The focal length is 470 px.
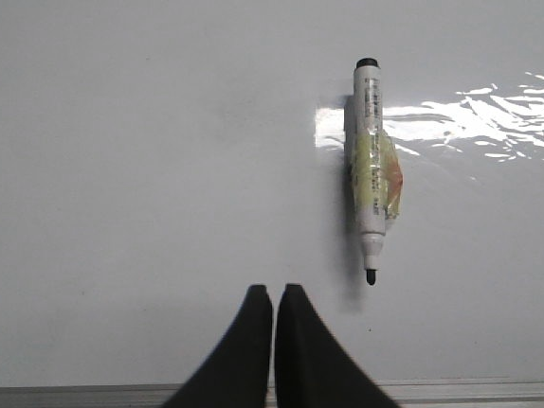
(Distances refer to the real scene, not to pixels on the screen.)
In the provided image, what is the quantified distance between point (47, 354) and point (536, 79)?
1.066ft

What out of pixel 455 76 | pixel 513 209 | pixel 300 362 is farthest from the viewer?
pixel 455 76

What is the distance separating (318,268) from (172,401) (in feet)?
0.640

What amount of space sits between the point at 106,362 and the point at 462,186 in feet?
0.713

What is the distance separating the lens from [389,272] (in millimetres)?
258

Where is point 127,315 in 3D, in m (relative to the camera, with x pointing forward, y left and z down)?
(0.252, 0.076, 0.059)

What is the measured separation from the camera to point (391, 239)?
26.4cm

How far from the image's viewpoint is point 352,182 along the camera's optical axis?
10.22 inches

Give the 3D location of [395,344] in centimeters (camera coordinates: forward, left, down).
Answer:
(24.7, -6.4, 7.3)

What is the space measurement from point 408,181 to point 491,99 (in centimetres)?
7.8

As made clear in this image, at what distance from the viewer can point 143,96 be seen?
0.960ft

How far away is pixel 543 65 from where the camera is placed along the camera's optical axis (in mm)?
296

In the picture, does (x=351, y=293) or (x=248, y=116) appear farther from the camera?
(x=248, y=116)

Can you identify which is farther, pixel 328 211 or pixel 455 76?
pixel 455 76

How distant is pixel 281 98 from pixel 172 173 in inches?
3.26

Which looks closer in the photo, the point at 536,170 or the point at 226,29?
the point at 536,170

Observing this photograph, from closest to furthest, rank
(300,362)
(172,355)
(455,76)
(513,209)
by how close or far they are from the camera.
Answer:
(300,362) < (172,355) < (513,209) < (455,76)

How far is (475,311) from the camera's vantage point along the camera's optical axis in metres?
0.252

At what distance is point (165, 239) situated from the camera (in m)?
0.264

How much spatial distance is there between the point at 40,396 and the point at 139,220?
0.099 metres

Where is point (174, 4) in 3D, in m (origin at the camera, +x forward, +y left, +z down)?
(0.314, 0.066, -0.135)

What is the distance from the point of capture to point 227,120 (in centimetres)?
28.7

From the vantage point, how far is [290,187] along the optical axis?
274 millimetres
